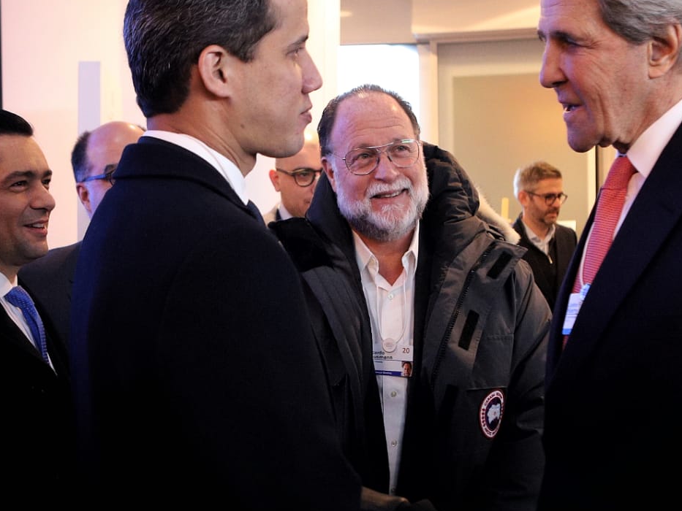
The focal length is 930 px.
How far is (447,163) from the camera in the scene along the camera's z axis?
2.55m

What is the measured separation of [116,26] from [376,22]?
19.6ft

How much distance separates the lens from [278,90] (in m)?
1.33

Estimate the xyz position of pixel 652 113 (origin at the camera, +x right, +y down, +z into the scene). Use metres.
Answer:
(0.49, -0.22, 1.48)

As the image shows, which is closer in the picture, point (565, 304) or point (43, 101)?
point (565, 304)

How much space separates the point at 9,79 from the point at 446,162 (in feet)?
8.50

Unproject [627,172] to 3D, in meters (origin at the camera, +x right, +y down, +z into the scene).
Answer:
(0.47, -0.14, 1.55)

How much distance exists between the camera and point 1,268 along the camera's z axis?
7.88 feet

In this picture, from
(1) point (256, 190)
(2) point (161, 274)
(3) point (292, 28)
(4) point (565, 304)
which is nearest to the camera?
(2) point (161, 274)

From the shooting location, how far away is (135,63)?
4.32 feet

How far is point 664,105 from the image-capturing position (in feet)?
4.83

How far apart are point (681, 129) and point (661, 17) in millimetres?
176

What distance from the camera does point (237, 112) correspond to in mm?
1304

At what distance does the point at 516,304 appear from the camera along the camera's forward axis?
2305mm

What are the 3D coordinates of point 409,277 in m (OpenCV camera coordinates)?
(0.17, 0.05, 2.40)

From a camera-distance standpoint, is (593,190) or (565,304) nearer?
(565,304)

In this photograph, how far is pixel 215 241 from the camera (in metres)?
1.12

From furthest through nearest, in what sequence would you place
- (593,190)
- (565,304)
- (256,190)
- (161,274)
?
(593,190) > (256,190) > (565,304) > (161,274)

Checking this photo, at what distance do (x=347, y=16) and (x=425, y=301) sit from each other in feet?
26.7

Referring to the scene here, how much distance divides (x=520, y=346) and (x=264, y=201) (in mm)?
3063

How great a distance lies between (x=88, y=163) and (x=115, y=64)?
1100 mm

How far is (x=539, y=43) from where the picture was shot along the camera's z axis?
9.62 metres

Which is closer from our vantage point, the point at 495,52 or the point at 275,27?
the point at 275,27
